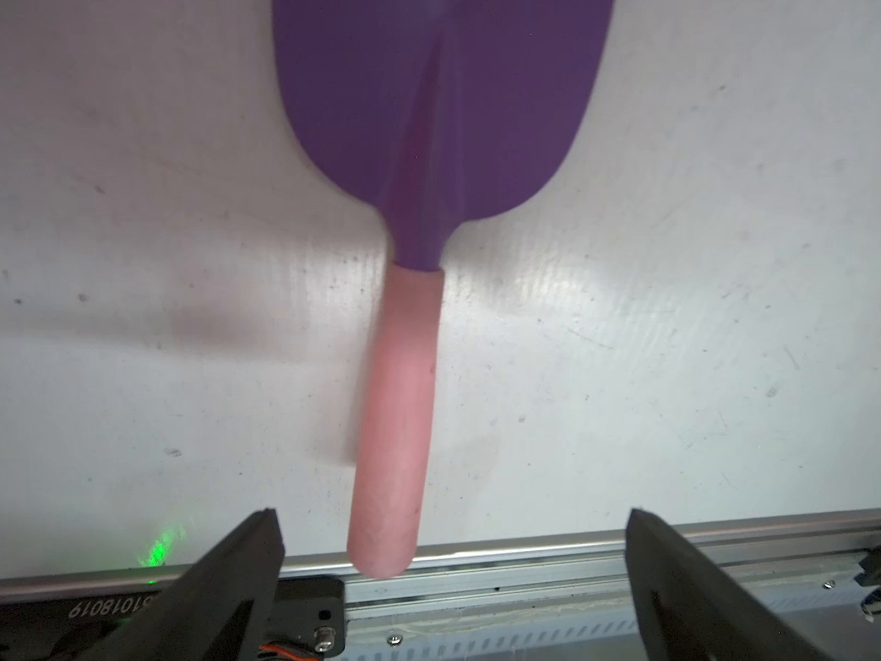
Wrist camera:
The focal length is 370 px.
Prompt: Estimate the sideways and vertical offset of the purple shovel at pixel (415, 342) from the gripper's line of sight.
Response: left by 1.0 centimetres; up by 3.6 centimetres

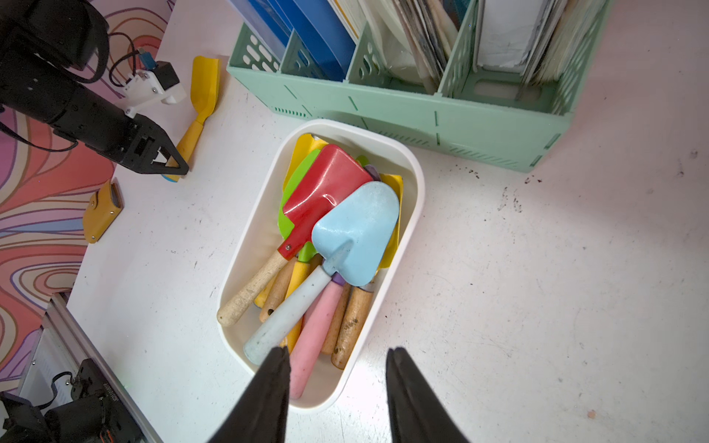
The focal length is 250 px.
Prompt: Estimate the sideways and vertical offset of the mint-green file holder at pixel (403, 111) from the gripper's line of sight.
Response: right by 5.2 centimetres; up by 7.1 centimetres

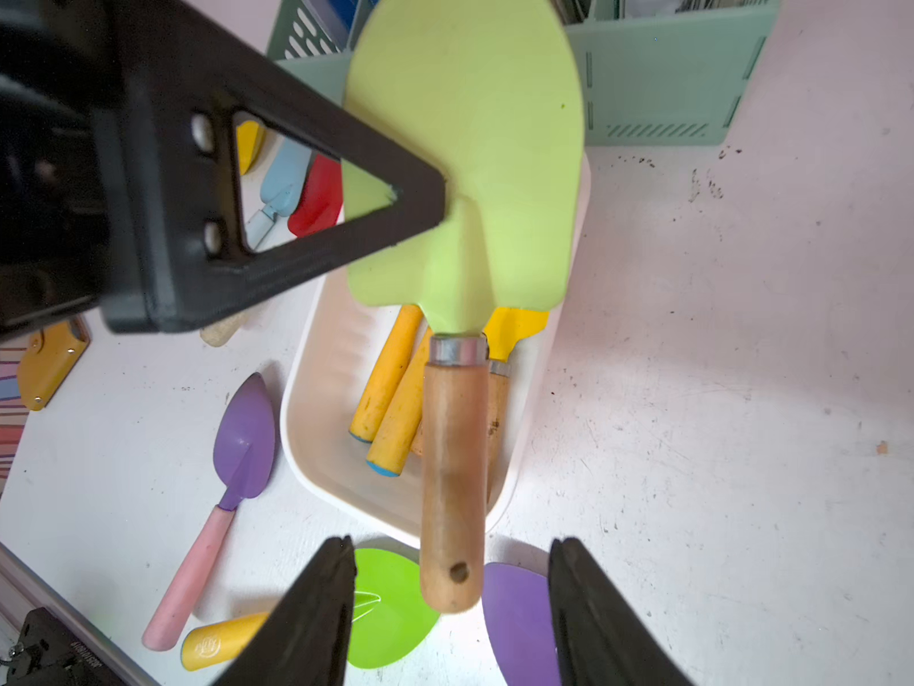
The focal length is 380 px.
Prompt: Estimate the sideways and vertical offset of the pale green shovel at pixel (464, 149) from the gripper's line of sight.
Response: right by 0.0 centimetres; up by 8.4 centimetres

